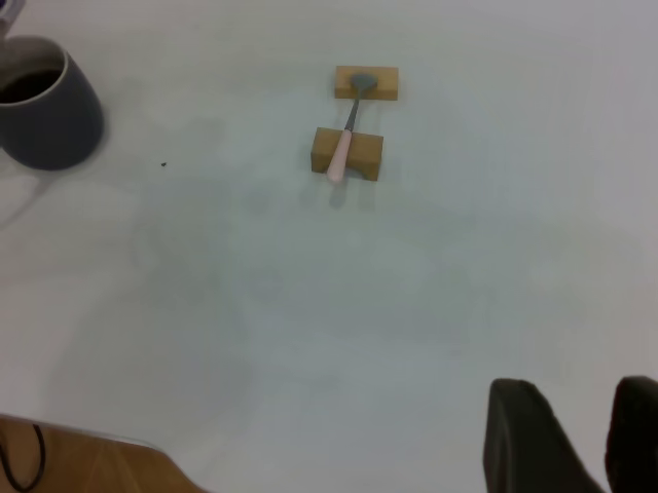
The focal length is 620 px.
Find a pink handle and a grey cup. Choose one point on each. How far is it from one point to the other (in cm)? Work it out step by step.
Pink handle: pixel (336, 168), depth ≈ 52.0 cm
Grey cup: pixel (51, 115), depth ≈ 48.7 cm
Offset in the image plane ≈ 22.4 cm
Depth offset = 52.0 - 48.7 = 3.3 cm
Distance = √(offset in the image plane² + depth offset²) = √(22.4² + 3.3²) = 22.6 cm
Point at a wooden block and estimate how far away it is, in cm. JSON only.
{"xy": [364, 156], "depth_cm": 53.3}
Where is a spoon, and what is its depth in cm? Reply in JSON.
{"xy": [364, 82], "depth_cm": 58.9}
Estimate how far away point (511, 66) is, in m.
0.620
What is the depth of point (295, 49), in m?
0.627
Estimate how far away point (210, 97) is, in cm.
59.5
